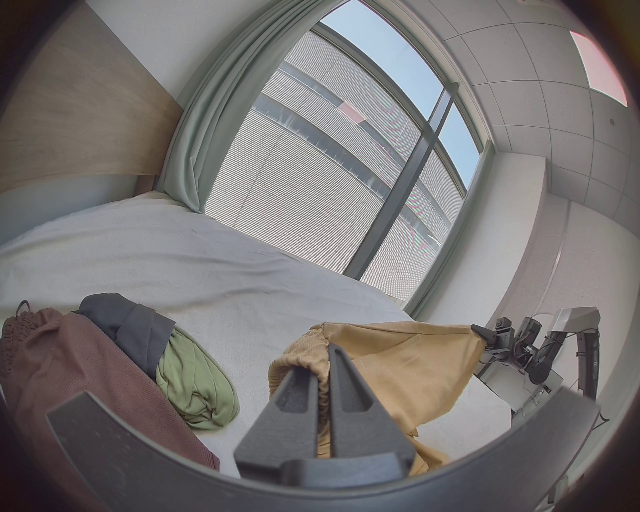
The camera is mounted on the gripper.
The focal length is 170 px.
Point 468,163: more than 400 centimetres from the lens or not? No.
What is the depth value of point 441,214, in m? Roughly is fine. 1.72 metres.
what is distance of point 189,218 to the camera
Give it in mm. Estimated at 687 millimetres.
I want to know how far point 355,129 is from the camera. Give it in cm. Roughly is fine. Estimated at 112 centimetres.
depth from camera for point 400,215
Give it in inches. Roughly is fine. Point 400,215 sits about 58 inches away.
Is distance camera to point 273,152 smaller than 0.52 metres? No.
